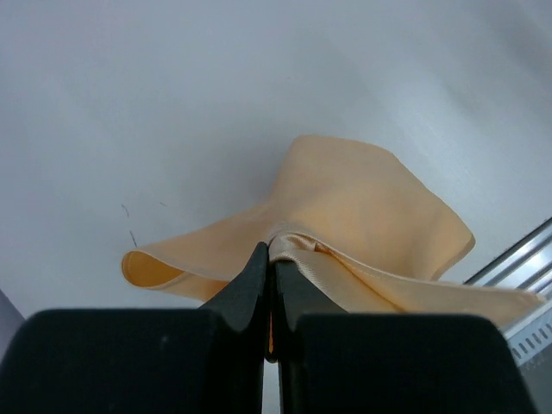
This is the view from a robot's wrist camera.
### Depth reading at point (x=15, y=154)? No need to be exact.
46 centimeters

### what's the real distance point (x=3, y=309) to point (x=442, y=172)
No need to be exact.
64 centimeters

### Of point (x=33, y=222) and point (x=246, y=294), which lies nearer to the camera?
point (x=246, y=294)

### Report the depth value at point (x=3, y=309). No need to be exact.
48 centimeters

